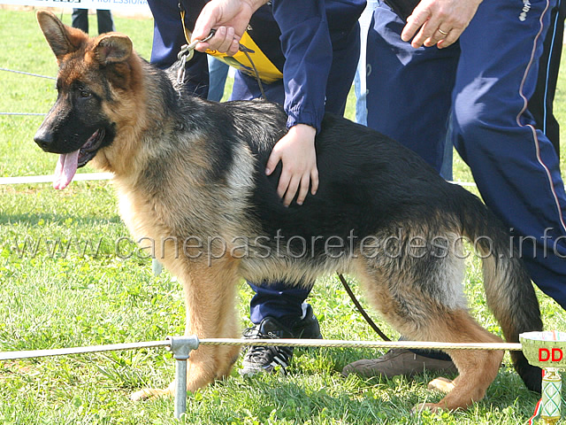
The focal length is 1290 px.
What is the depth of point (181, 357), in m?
4.805
